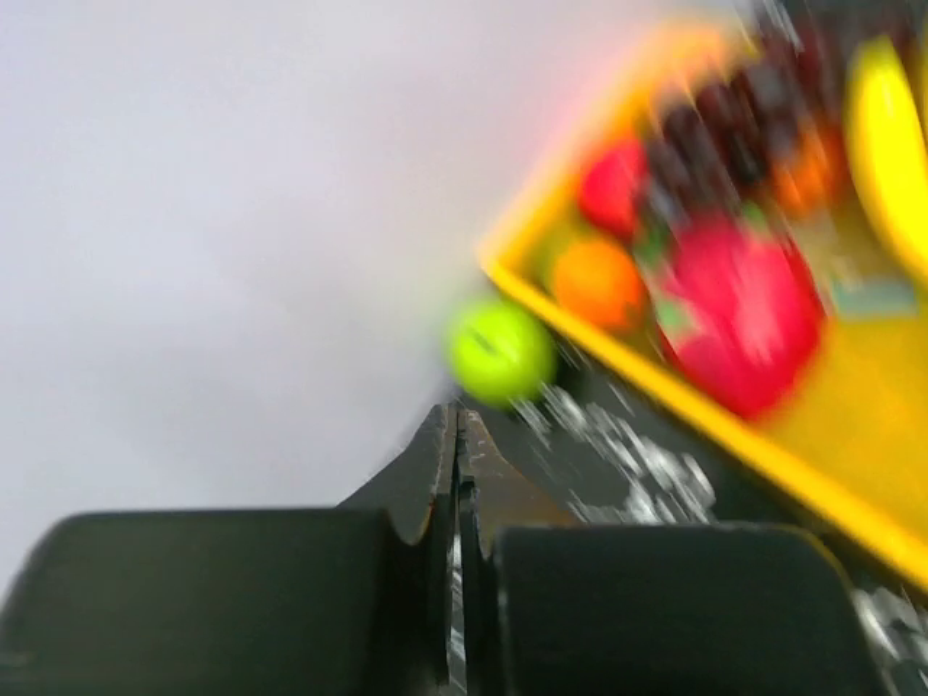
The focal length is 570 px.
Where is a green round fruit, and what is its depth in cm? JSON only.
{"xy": [500, 348], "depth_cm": 41.2}
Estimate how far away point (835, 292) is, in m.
0.355
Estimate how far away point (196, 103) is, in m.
0.271
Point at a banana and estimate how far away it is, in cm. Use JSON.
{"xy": [888, 158], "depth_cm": 29.3}
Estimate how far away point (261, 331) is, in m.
0.356
